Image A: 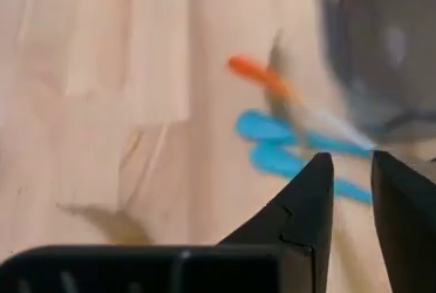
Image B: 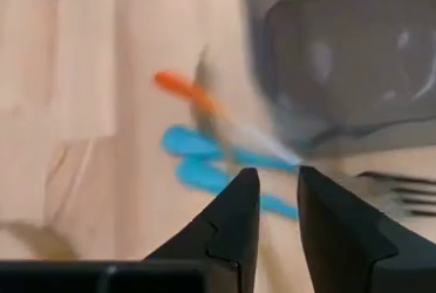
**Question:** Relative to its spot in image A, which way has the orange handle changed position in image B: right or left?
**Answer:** left

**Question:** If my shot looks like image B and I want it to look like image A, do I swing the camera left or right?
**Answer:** left

